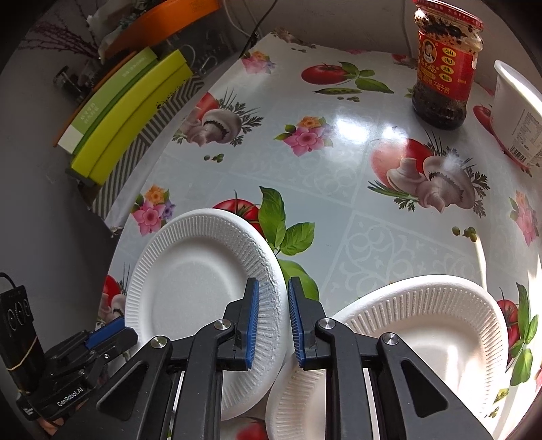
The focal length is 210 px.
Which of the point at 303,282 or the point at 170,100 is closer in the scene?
the point at 303,282

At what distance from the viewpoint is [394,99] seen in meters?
0.17

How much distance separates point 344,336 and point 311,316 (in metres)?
0.02

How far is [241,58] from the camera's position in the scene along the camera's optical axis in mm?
223

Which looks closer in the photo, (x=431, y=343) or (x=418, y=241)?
(x=431, y=343)

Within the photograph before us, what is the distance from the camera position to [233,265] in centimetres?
14.5

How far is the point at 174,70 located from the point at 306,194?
349mm

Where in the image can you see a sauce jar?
(444, 68)

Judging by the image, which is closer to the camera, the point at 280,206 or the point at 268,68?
the point at 280,206

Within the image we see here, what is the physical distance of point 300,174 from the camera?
0.17 meters

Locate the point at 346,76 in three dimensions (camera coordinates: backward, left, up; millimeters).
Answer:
(-207, -100, 204)

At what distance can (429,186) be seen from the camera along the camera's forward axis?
5.02 inches

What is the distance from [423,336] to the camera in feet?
0.29

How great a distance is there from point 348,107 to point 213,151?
157mm

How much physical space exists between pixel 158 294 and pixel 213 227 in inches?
3.50

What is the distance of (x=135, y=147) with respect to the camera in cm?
27.8

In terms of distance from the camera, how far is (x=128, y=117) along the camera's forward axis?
242 millimetres

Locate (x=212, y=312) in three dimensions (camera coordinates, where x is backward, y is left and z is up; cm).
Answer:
(-14.3, 4.3, -6.2)
